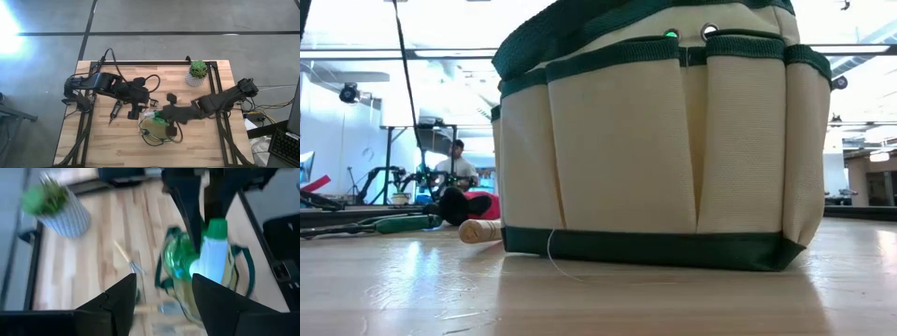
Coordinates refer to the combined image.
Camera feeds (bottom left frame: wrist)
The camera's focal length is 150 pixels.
measured fingertip distance to the wooden-handled fork @ column 127, row 257: 37.9 cm
Image-frame vertical shift to point the gripper at the small green spray bottle @ column 211, row 249: up
the small green spray bottle @ column 211, row 249 horizontal side vs hand: right
end effector to the small green spray bottle @ column 211, row 249 axial: 3.5 cm
